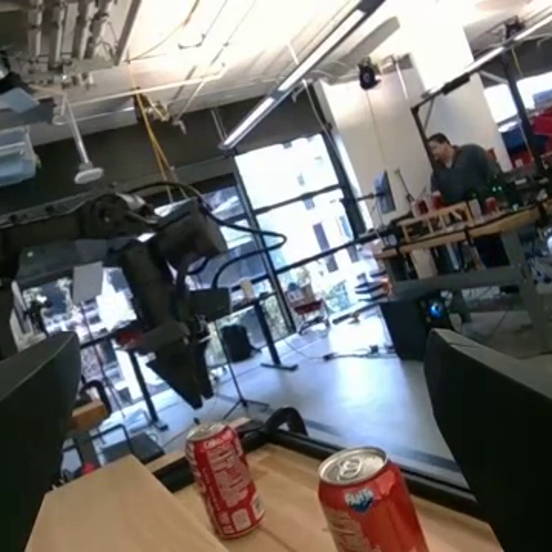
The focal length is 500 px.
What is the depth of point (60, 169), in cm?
467.6
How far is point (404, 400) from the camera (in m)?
2.876
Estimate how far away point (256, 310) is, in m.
4.803
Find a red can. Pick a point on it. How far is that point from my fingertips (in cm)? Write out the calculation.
Where the fingertips would meet: pixel (262, 362), depth ≈ 10.9 cm
Red can: pixel (367, 506), depth ≈ 35.7 cm
Forward = object depth − fingertip depth = 35.7 − 10.9 = 24.8 cm
Right of the fingertips ≈ 9.9 cm
Down from the fingertips ≈ 14.7 cm
Total distance = √(forward² + right² + down²) = √(24.8² + 9.9² + 14.7²) = 30.5 cm
